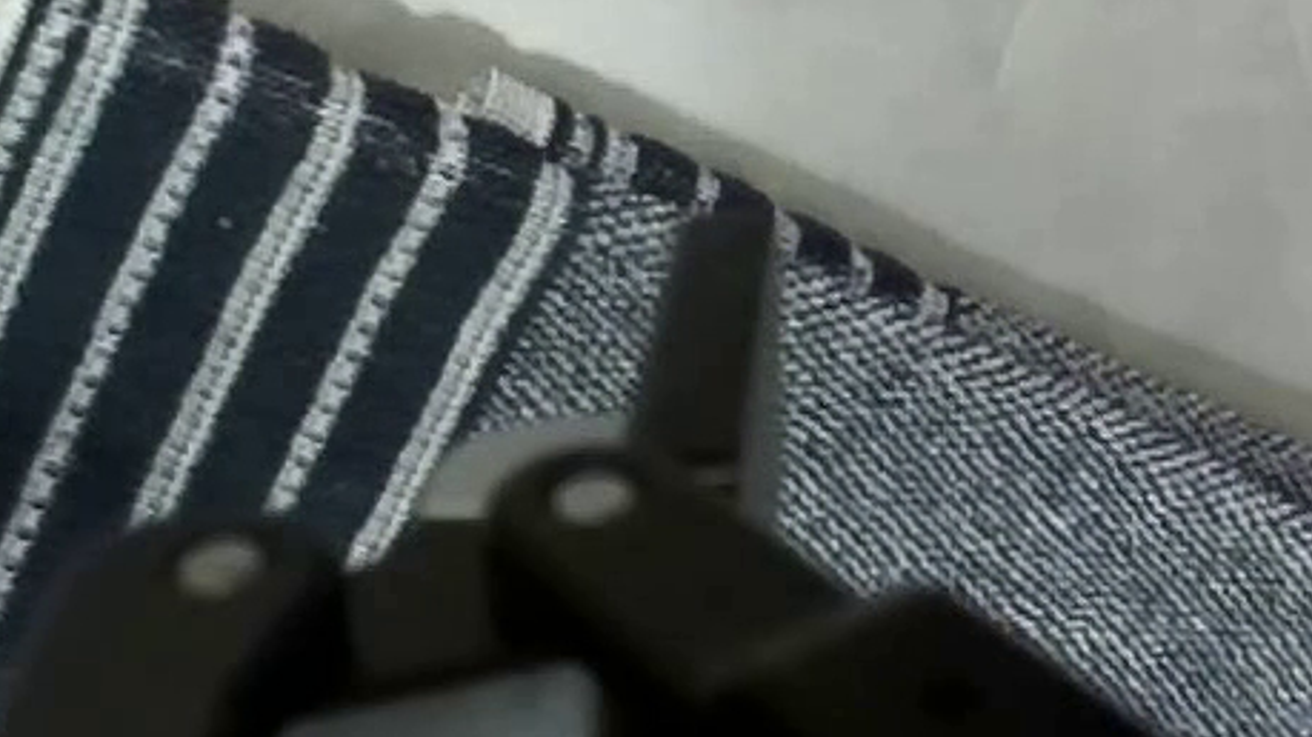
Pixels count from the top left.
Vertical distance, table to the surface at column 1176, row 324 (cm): 0.0
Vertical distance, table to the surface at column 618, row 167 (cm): 1.9
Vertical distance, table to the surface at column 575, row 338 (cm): 2.7
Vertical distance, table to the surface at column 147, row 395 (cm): 2.1
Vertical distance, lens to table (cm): 34.3
